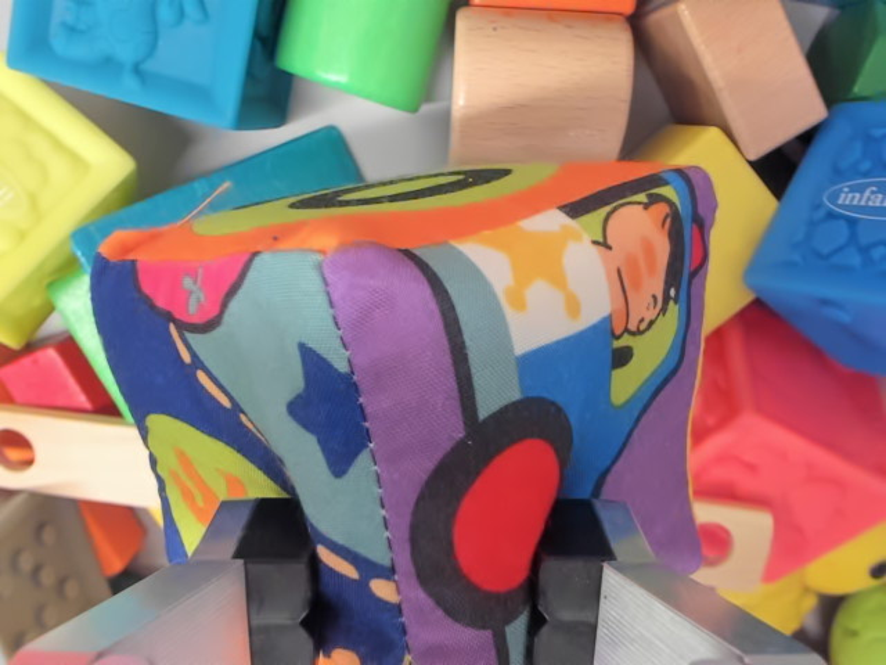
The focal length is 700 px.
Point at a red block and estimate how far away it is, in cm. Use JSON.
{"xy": [789, 423], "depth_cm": 18.0}
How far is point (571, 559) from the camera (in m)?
0.092
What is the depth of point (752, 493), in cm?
19.2
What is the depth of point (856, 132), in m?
0.176
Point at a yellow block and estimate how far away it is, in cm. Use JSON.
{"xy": [65, 173], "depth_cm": 17.5}
